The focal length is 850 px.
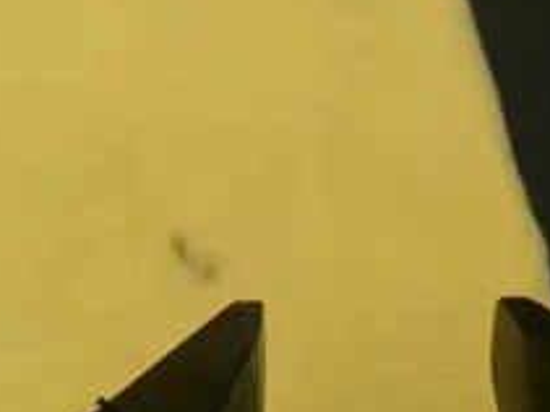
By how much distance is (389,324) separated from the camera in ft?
0.54

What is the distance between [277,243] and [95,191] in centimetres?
4.2

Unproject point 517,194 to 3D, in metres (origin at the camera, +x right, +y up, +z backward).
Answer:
(0.050, 0.002, -0.175)

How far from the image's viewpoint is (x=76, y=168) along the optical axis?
0.19 metres

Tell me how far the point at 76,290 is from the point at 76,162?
0.099 ft

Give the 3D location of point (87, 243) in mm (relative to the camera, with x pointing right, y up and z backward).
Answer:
(-39, -8, -180)

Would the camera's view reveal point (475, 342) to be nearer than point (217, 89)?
Yes

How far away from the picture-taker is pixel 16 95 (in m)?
0.20

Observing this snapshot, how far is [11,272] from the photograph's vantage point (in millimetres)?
180

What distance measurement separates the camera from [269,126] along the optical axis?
0.19 m

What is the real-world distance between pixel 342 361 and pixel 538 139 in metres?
0.07

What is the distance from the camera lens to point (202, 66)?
0.20 meters

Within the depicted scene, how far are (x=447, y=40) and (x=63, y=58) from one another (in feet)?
0.30

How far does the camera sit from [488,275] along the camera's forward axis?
6.55 inches

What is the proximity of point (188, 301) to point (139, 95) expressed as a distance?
5.3 cm

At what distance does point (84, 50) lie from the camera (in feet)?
0.67

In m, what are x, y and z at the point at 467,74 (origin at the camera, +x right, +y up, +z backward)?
(0.044, 0.030, -0.189)

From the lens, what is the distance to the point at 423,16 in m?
0.20

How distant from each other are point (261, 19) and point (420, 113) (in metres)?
0.05
